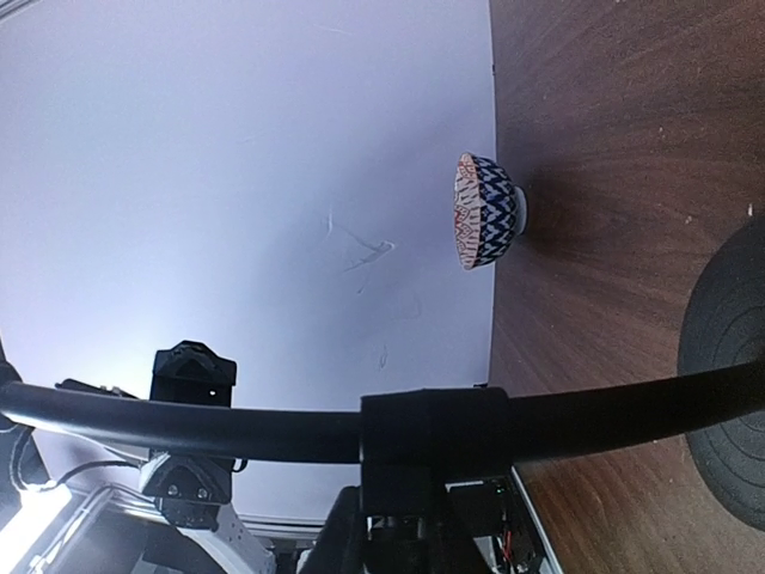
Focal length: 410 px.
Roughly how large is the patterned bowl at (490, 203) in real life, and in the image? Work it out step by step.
Real size ≈ 9.4 cm
Edge pixels: (490, 160), (490, 262)
Apparent size = 262 − 160 = 102 px
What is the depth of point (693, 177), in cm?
14.4
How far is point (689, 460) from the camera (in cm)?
14.2
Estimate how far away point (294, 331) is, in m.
0.58
